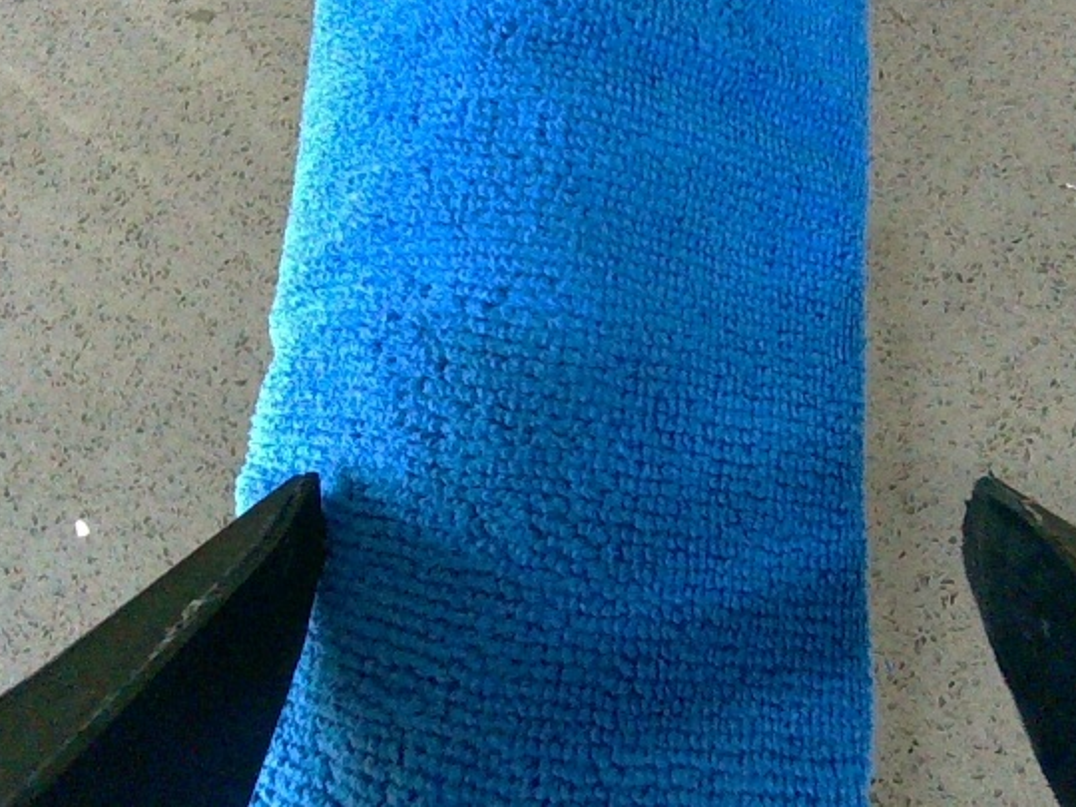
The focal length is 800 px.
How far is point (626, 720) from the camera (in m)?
0.090
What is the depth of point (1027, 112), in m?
0.269
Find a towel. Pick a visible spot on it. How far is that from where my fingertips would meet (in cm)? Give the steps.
Where the fingertips would meet: pixel (632, 508), depth ~ 10.2 cm
Towel: pixel (566, 309), depth ~ 9.7 cm
Ahead = object depth - fingertip depth = 9.7 - 10.2 = -0.5 cm
Right of the fingertips ~ -0.8 cm
Down from the fingertips ~ -2.5 cm
Total distance = sqrt(ahead**2 + right**2 + down**2) = sqrt((-0.5)**2 + (-0.8)**2 + (-2.5)**2) = 2.7 cm
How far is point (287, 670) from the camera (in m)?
0.090
